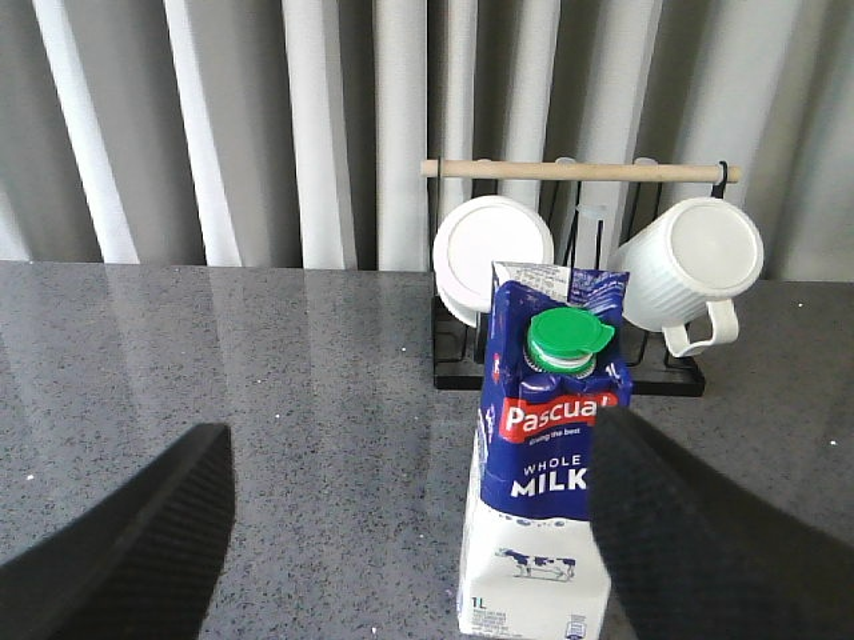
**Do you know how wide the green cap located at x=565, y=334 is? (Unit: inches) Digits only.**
1.2

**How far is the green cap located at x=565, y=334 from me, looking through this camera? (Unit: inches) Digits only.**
10.9

